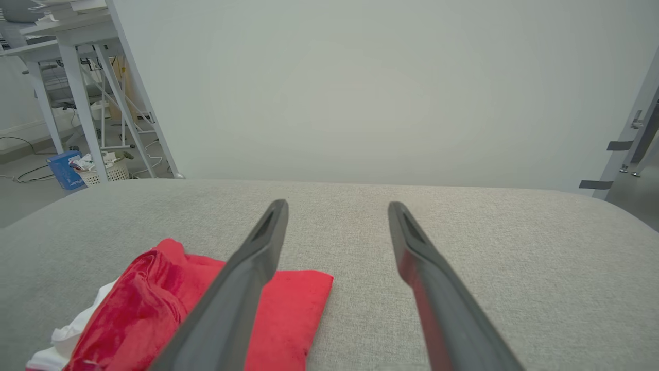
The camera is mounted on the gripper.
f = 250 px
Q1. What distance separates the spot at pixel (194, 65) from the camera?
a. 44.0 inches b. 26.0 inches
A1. b

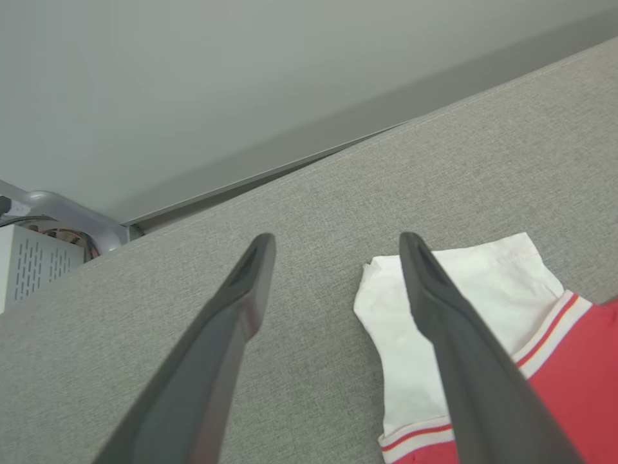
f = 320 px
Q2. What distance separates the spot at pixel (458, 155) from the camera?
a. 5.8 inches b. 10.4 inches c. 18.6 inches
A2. b

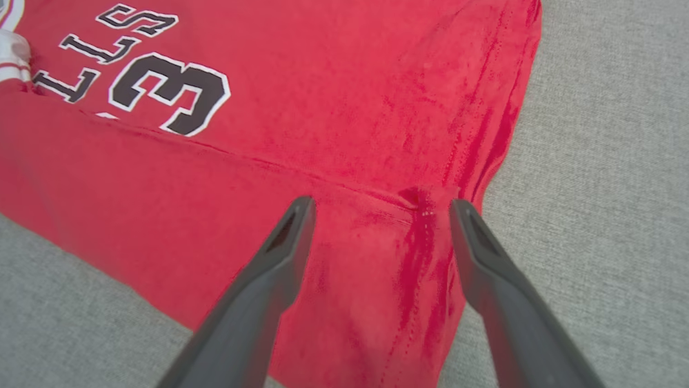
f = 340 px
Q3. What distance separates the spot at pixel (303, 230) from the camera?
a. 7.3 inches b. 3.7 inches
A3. b

